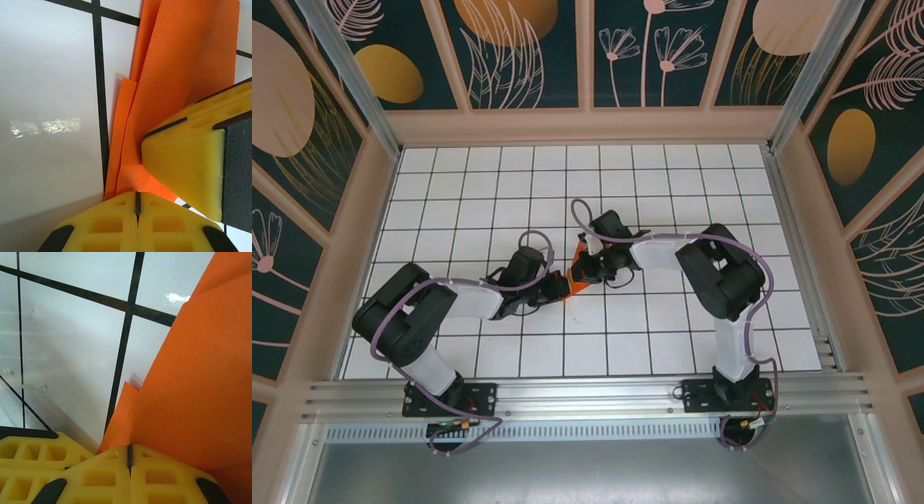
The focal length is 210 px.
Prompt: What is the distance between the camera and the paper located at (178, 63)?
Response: 4.3 in

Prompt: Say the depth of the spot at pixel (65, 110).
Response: 3.0 in

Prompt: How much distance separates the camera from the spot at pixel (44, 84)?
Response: 2.8 in

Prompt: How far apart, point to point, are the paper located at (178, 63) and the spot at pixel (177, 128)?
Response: 1.7 in

